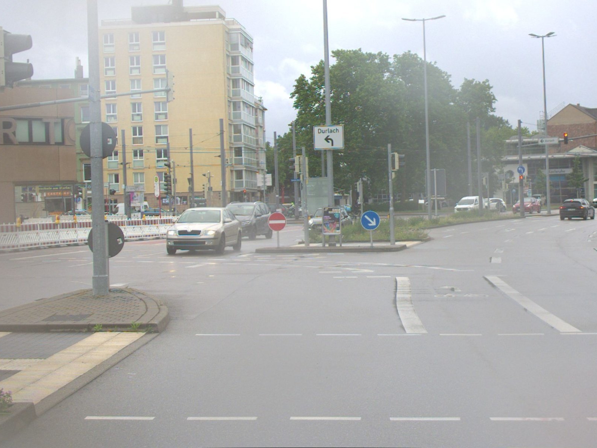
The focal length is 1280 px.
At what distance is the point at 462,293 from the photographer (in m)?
21.4

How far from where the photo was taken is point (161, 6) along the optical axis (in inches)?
485

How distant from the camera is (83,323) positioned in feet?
50.5

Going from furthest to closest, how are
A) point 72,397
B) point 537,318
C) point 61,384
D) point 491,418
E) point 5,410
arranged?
1. point 537,318
2. point 61,384
3. point 72,397
4. point 491,418
5. point 5,410

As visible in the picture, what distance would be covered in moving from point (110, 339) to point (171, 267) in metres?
16.1

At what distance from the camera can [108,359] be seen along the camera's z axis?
12.6 m

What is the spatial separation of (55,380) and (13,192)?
52.8m

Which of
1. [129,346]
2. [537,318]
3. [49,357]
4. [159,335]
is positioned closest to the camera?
[49,357]

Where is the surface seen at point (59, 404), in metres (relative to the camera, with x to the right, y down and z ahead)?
(-1.83, 1.37, 9.81)

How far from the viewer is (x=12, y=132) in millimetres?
62659

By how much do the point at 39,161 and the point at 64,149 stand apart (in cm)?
157

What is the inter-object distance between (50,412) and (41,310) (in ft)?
26.3

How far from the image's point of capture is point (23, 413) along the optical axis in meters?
8.77

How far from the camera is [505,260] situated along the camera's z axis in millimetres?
32502

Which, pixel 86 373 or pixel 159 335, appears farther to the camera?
pixel 159 335

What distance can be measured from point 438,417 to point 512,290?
13.2 metres

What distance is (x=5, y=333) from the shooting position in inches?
594

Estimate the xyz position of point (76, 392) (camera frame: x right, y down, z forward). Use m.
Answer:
(-1.81, 1.37, 10.41)

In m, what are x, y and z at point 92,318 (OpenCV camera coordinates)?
(-2.58, 1.18, 16.00)

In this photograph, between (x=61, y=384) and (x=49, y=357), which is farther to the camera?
(x=49, y=357)

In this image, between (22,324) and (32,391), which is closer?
(32,391)

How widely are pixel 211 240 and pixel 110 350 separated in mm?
26378

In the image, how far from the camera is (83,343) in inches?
553
